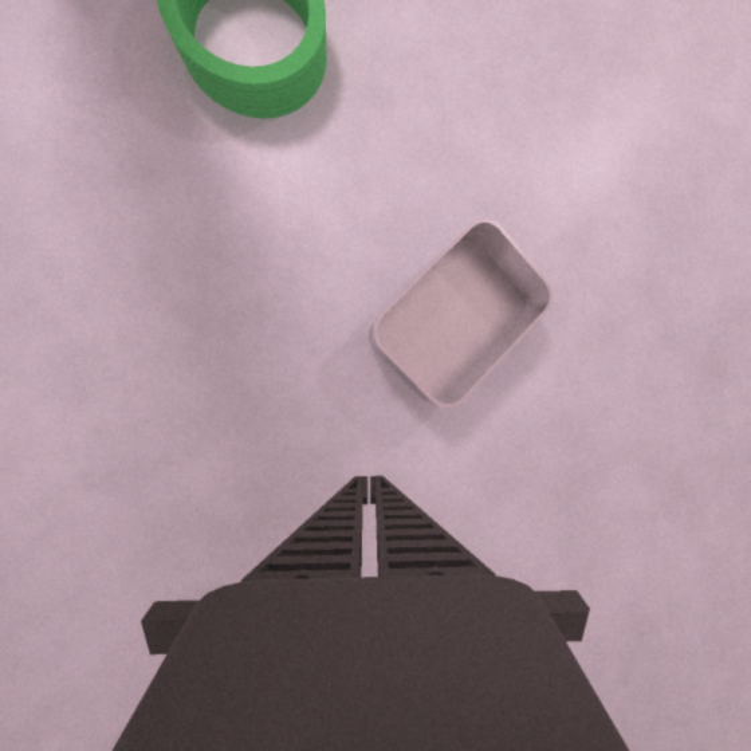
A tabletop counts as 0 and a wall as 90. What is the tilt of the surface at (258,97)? 90 deg.
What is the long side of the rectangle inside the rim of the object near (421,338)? 4.4 inches.
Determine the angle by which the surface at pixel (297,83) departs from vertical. 0 deg.
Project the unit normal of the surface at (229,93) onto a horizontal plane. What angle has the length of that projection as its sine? 90 deg.
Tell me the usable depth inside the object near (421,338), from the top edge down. 1.0 inches.
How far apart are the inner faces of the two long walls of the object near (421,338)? 2.9 inches.
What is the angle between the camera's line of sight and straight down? 8 deg.
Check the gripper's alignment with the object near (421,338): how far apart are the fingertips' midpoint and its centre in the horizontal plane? 4.6 inches.
